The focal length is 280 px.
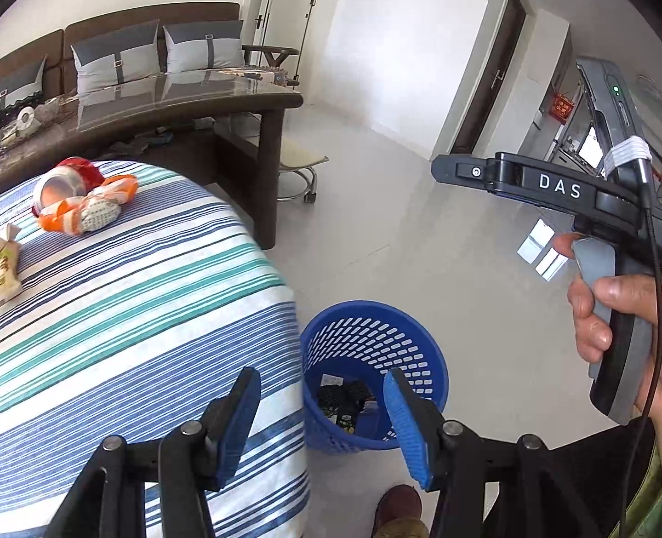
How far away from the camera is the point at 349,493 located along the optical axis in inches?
17.82

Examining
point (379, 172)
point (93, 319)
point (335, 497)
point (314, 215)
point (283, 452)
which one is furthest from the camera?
point (379, 172)

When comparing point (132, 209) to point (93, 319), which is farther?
point (132, 209)

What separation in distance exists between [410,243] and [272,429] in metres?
1.082

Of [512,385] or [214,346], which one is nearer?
[214,346]

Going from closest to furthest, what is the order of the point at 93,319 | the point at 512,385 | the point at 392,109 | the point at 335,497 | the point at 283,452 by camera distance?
the point at 283,452
the point at 93,319
the point at 335,497
the point at 512,385
the point at 392,109

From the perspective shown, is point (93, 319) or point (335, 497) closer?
point (93, 319)

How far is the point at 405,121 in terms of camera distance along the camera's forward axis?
2.021 meters

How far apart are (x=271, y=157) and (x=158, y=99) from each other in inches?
13.22

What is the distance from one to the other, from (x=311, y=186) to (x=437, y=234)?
615 mm

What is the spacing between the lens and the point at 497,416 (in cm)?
65.2

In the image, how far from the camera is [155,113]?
0.388 metres

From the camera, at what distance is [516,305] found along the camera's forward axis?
3.427 feet

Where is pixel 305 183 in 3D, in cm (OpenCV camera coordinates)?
(-11.2, -38.7, 123.1)

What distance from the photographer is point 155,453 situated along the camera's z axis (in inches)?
2.27

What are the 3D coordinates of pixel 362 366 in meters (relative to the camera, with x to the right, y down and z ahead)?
(0.072, 0.217, 0.601)

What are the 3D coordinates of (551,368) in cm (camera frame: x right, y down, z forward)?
(91.2, 37.4, 83.3)

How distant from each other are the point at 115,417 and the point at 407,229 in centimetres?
121.1

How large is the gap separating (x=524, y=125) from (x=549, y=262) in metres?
1.814

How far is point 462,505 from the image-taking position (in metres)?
0.041

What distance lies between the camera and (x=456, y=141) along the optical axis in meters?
2.378

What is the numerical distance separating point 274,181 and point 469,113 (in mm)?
2429

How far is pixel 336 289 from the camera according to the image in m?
0.848
